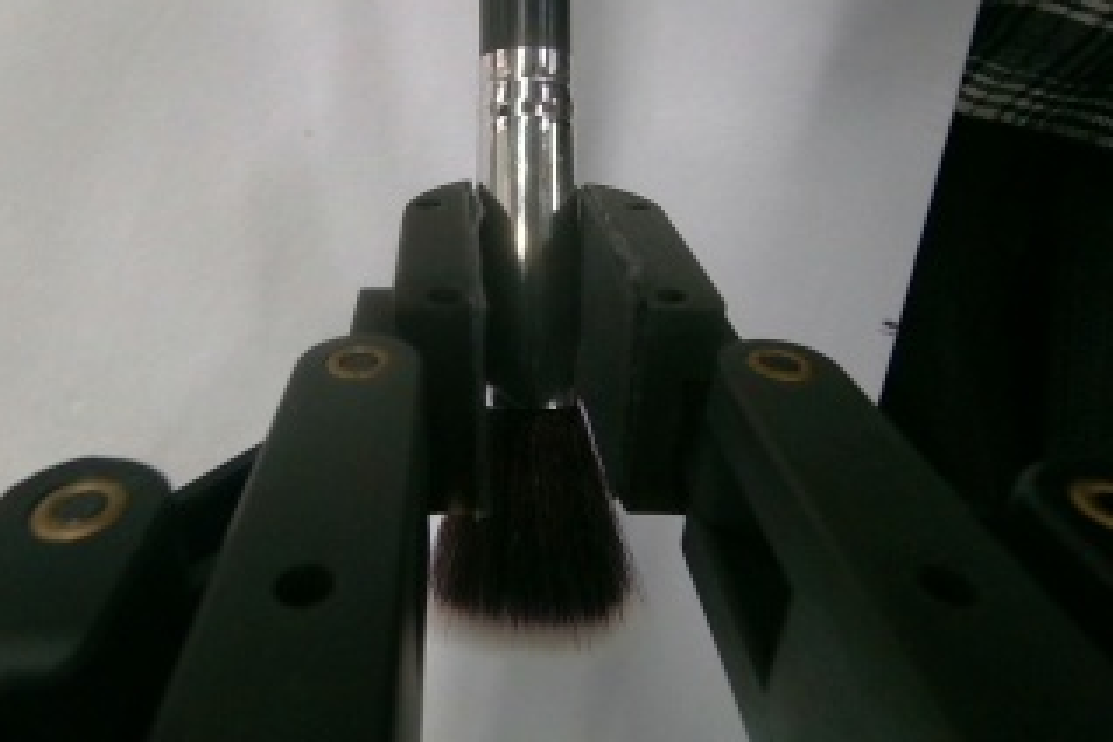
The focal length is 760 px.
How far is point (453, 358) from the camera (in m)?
0.079
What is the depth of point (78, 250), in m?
0.154
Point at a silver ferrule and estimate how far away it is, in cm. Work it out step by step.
Position in the image: (526, 145)
Edges: (522, 47), (536, 407)
Span in pixels = √((536 − 522)² + (407 − 47)²) = 360 px
Actual span ≈ 4.3 cm
Depth = focal length × actual span ÷ span in pixels = 760 × 4.3 ÷ 360 = 9.1 cm
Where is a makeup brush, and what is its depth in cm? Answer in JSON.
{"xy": [530, 568], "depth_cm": 9.0}
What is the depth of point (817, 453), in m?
0.064
